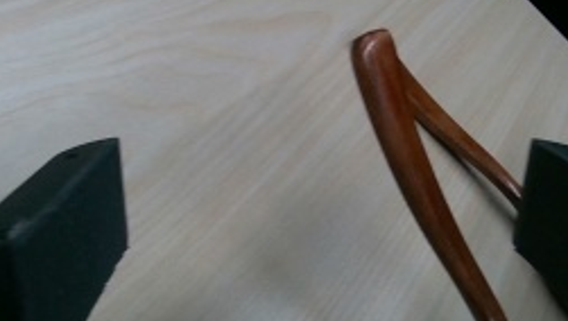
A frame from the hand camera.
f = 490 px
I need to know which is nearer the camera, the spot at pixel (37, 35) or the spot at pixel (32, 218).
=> the spot at pixel (32, 218)
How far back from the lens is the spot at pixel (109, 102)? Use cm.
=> 14.9 cm
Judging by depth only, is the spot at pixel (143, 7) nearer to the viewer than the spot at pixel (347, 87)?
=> yep
